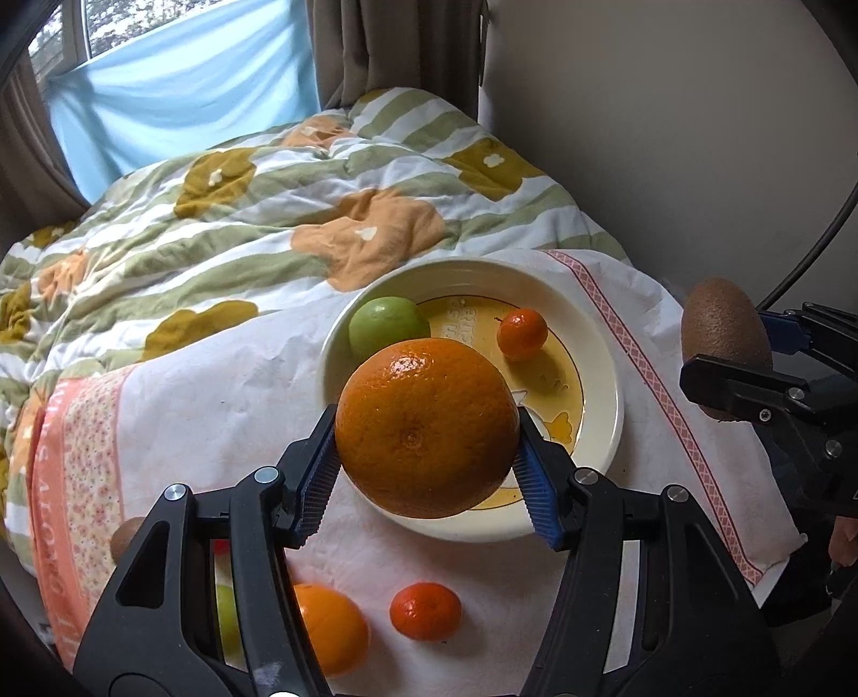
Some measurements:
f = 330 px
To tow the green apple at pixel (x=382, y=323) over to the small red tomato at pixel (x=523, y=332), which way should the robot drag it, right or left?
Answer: Right.
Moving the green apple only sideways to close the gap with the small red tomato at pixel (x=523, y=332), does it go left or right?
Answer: Right.
